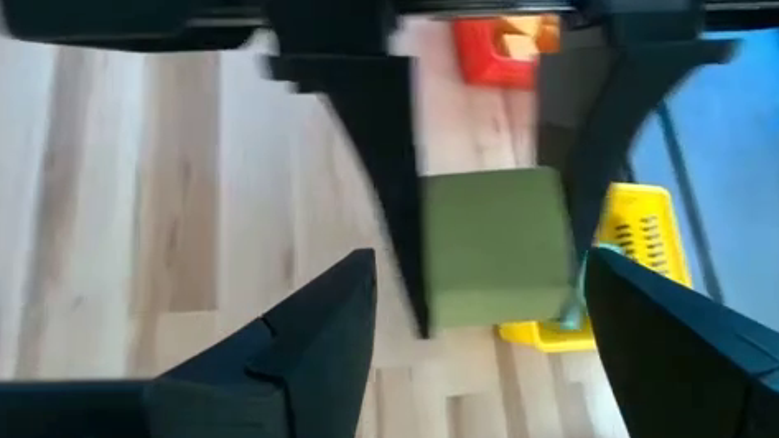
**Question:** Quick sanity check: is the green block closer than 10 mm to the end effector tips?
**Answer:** no

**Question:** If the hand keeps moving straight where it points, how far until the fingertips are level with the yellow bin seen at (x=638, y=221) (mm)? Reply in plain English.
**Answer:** 298 mm forward.

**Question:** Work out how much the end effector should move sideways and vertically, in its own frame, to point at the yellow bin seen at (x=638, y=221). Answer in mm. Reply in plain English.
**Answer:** Move 150 mm to the right and 127 mm down.

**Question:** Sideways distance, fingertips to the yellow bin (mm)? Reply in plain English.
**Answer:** Approximately 150 mm to the right.

